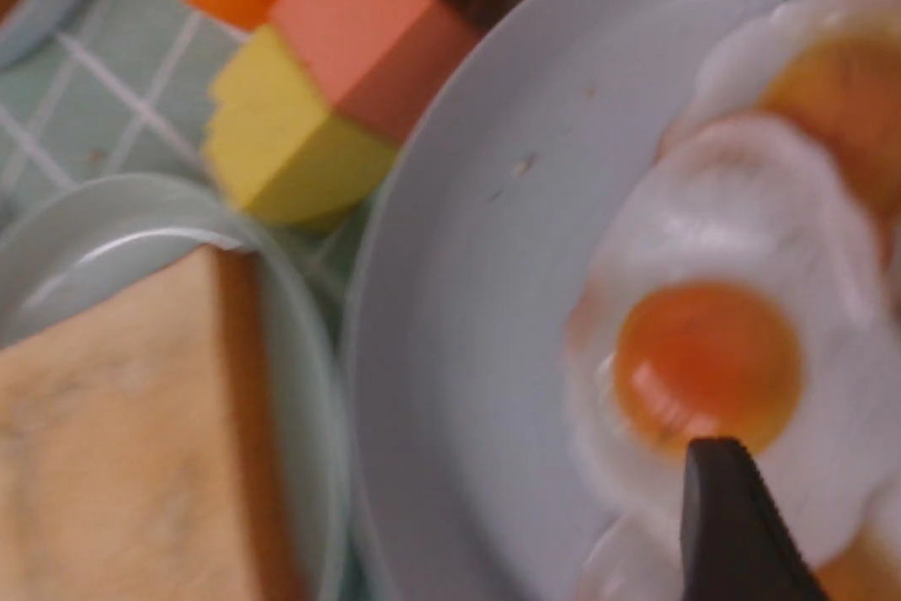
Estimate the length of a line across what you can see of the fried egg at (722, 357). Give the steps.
True size: about 7.0 cm
Endpoints: (566, 404), (889, 307)
Apparent size = sqrt((889 - 566)^2 + (404 - 307)^2) = 337 px
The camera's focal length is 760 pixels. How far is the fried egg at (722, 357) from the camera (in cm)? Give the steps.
Depth = focal length * true size / apparent size = 760 * 7.0 / 337 = 15.8 cm
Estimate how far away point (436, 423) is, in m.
0.20
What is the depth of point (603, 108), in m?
0.20
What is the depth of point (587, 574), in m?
0.18
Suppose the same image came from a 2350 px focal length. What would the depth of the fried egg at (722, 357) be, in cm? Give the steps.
Depth = focal length * true size / apparent size = 2350 * 7.0 / 337 = 48.8 cm
